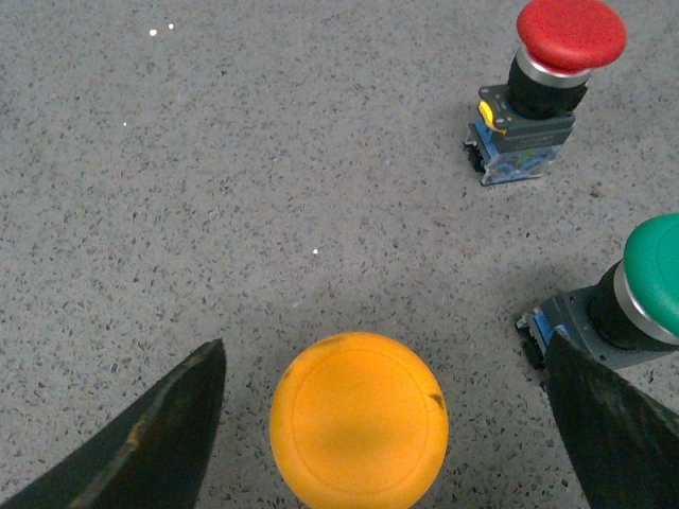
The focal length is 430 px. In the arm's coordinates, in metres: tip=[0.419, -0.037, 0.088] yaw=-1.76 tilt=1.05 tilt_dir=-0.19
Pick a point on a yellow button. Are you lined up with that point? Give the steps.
Yellow button: at (359, 423)
Going straight down, the gripper lands at: (381, 337)
Gap right in the picture ~ -0.006 m
Gap up in the picture ~ -0.021 m
Picture right, in the arm's axes = (cos(yaw), sin(yaw)) = (cos(-1.76), sin(-1.76)) = (-0.188, -0.982)
Picture up, in the arm's axes = (-sin(yaw), cos(yaw)) = (0.982, -0.188)
Move = gap right * picture right + gap up * picture up = -0.006 * (-0.188, -0.982) + (-0.021) * (0.982, -0.188) = (-0.019, 0.010) m
Target = tip + move = (0.419, -0.037) + (-0.019, 0.010) = (0.400, -0.027) m
Distance to move = sqrt((-0.019)**2 + 0.010**2) = 0.021 m
Lined up (within 0.02 m)? 0.021 >= 0.02, so no
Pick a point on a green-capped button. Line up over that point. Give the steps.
Green-capped button: at (651, 248)
Going straight down, the gripper lands at: (381, 337)
Gap right in the picture ~ 0.070 m
Gap up in the picture ~ 0.023 m
Picture right, in the arm's axes = (cos(yaw), sin(yaw)) = (cos(-1.76), sin(-1.76)) = (-0.188, -0.982)
Picture up, in the arm's axes = (-sin(yaw), cos(yaw)) = (0.982, -0.188)
Move = gap right * picture right + gap up * picture up = 0.070 * (-0.188, -0.982) + 0.023 * (0.982, -0.188) = (0.009, -0.073) m
Target = tip + move = (0.419, -0.037) + (0.009, -0.073) = (0.428, -0.110) m
Distance to move = sqrt(0.009**2 + (-0.073)**2) = 0.074 m
Lined up before the move (within 0.02 m)? 0.074 >= 0.02, so no
